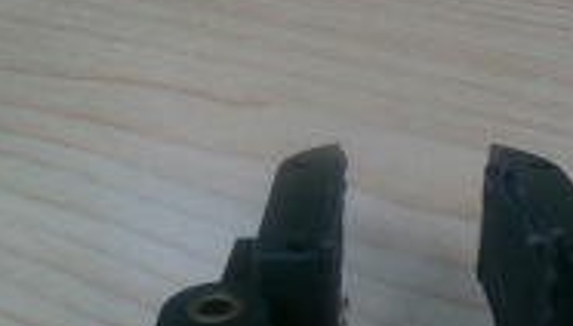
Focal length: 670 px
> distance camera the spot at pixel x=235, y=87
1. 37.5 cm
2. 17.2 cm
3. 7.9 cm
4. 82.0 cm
2. 17.2 cm
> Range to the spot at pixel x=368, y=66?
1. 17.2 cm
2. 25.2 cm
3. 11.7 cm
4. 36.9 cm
1. 17.2 cm
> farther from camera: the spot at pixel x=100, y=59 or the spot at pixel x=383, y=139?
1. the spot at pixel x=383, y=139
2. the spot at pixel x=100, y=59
2. the spot at pixel x=100, y=59
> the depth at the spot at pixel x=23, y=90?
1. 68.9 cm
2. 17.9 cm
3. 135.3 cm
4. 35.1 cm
2. 17.9 cm
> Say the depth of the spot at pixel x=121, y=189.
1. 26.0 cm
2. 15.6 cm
2. 15.6 cm
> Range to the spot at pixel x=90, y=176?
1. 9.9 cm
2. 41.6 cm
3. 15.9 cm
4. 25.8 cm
3. 15.9 cm
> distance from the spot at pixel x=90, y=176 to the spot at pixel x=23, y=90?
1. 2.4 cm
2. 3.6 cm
2. 3.6 cm
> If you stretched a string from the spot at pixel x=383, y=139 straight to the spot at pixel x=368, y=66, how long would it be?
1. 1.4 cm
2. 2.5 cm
2. 2.5 cm
